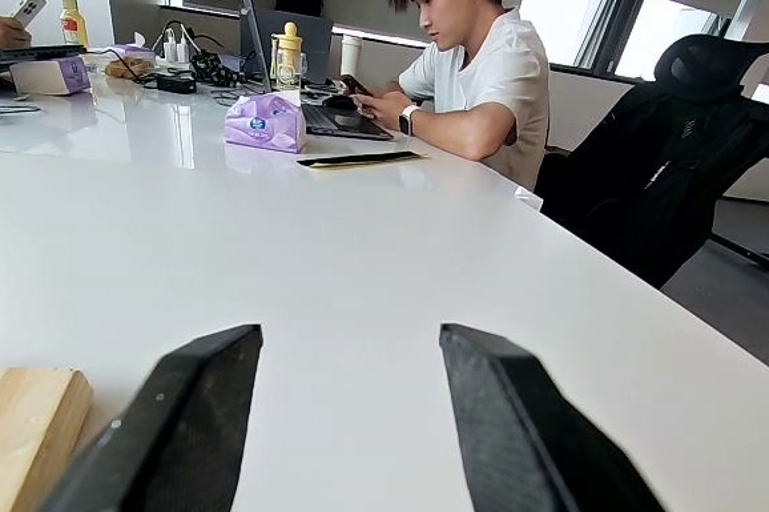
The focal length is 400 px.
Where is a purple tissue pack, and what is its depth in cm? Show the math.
Location: (265, 120)
Endpoints: (226, 116), (303, 125)
Size in pixels = √((303 − 226)² + (125 − 116)²) = 78 px
Actual size ≈ 12.1 cm
Depth = focal length × actual size ÷ size in pixels = 400 × 12.1 ÷ 78 = 62.1 cm
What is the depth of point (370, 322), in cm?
27.6
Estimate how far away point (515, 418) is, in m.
0.063
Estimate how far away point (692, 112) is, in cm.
93.5
